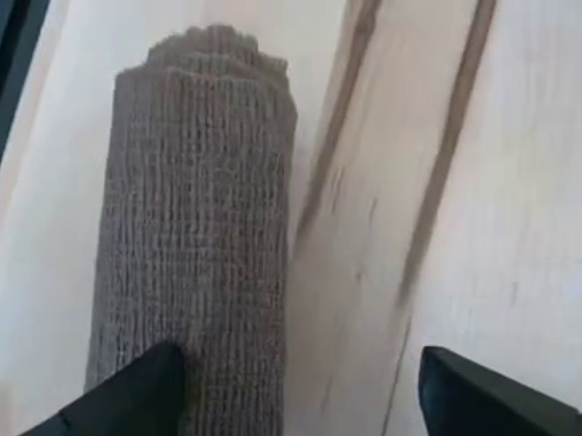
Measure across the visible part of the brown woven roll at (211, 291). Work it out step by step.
Real span ≈ 3.9 cm
Edges: (95, 287), (283, 294)
Span in pixels = √((283 - 95)² + (294 - 287)²) = 188 px
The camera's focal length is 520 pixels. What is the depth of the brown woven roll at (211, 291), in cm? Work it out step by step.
Depth = focal length · real span / span in pixels = 520 · 3.9 / 188 = 10.8 cm
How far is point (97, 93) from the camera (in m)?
0.161
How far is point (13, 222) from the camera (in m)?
0.158
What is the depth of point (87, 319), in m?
0.149
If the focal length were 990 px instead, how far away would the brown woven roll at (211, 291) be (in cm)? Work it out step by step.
Depth = focal length · real span / span in pixels = 990 · 3.9 / 188 = 20.5 cm
